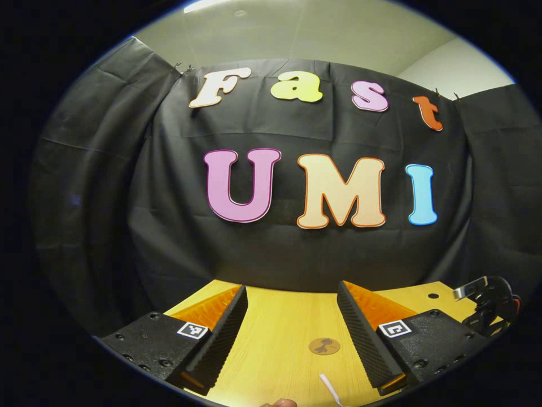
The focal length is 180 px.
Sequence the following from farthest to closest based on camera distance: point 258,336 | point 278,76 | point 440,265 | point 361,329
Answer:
point 278,76 → point 440,265 → point 258,336 → point 361,329

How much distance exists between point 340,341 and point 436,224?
2.127ft

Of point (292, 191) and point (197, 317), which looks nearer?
point (197, 317)

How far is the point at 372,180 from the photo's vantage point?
59.3 centimetres

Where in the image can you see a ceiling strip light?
(207,1)

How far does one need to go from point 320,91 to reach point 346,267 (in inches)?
34.88

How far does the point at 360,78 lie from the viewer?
25.28 inches

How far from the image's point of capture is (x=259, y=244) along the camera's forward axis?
674 millimetres

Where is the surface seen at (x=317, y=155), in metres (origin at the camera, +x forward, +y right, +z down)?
(0.634, 0.170, -0.203)

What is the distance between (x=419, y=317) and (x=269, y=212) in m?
0.617

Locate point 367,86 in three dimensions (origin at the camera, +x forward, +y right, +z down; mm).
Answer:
(626, 458, -681)

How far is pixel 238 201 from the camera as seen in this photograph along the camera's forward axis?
0.680 meters

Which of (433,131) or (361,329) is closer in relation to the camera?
(361,329)

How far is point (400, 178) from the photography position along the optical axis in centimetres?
57.2

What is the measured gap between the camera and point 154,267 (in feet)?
2.103

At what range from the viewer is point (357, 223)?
1.985 feet

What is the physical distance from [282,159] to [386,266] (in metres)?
0.640

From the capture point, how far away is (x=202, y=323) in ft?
0.253
